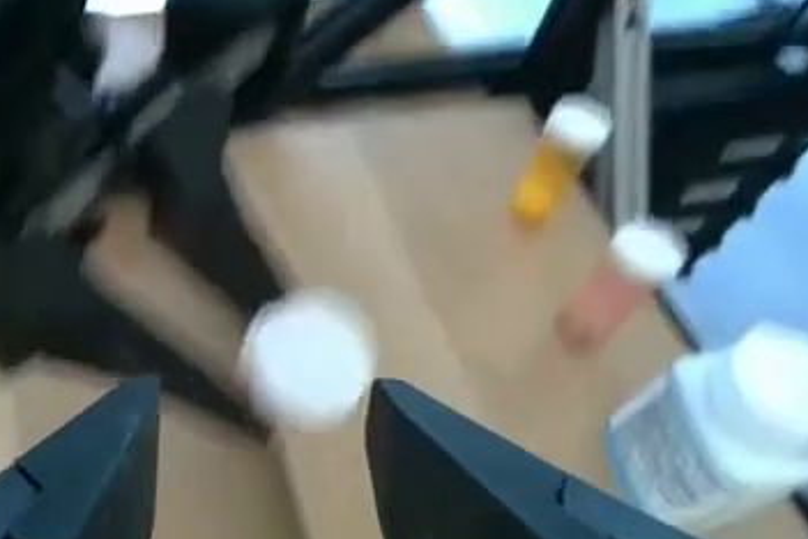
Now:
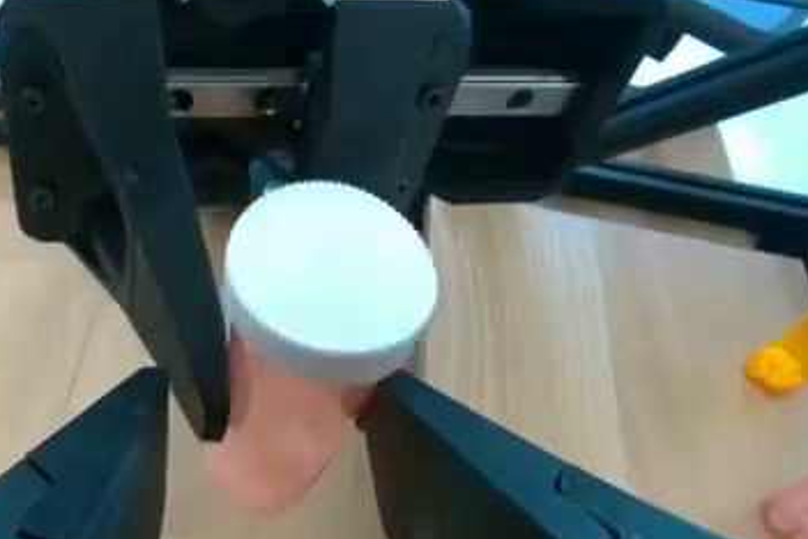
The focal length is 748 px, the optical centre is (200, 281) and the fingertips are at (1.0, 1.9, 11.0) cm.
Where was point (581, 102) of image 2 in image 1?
[280, 47]
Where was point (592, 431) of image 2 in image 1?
[406, 310]
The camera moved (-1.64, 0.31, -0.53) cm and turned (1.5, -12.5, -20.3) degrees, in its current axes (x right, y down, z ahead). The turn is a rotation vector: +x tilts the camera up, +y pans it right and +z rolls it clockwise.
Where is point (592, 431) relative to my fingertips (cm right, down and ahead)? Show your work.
Match in image 1: (406, 310)
Lens distortion: small, but the shift is too small to rely on once the turn is undone
Depth by eye ≈ 32.0 cm
Right of the camera ≈ 17.0 cm
Down from the camera ≈ 6.5 cm
Offset = (right, down, depth) − fingertips = (17.0, 6.5, 32.0) − (1.0, 1.9, 11.0) = (16.0, 4.6, 21.0) cm
Between the fingers? no
